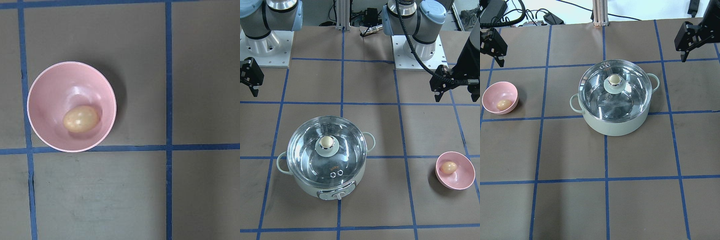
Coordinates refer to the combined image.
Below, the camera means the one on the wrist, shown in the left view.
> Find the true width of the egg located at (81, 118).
Just about 5.7 cm.
